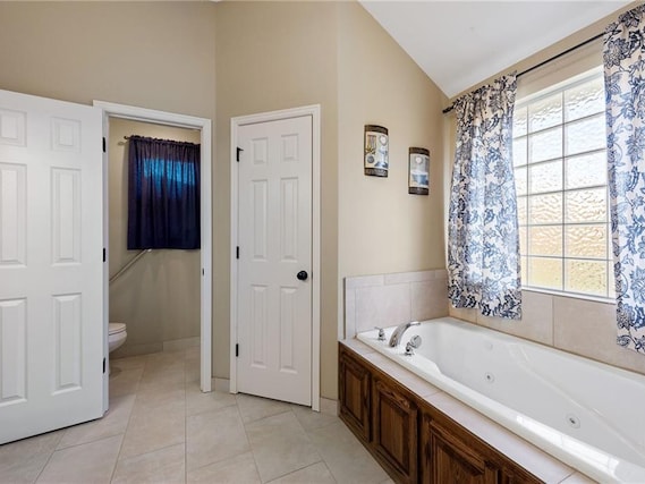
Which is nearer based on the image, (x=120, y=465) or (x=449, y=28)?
(x=120, y=465)

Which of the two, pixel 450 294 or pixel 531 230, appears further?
pixel 450 294

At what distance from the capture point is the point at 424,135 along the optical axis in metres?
2.52

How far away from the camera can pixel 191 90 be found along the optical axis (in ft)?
7.91

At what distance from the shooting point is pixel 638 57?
143cm

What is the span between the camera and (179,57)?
7.79 ft

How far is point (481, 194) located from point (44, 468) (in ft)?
10.0

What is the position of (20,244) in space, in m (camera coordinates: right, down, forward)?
(-1.76, 0.01, 1.85)

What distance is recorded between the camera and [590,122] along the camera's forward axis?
1780 mm

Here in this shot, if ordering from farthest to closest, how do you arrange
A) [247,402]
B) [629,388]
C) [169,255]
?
[169,255]
[247,402]
[629,388]

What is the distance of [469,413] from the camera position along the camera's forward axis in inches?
48.2

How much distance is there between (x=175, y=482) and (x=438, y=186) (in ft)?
8.47

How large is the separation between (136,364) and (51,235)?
1630 millimetres

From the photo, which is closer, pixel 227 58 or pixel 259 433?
pixel 259 433

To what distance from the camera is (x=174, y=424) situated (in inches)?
79.7

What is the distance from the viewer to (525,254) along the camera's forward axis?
2147 millimetres

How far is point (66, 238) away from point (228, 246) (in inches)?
38.9

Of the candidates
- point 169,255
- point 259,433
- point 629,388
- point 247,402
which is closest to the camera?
point 629,388

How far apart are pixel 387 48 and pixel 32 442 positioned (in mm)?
3450

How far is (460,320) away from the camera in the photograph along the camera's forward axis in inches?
98.6

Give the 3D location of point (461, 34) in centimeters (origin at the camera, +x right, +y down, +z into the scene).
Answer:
(96, -142, 213)

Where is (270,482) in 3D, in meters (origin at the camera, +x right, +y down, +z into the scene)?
(-0.25, 1.18, 1.54)

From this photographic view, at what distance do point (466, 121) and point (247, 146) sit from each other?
64.9 inches
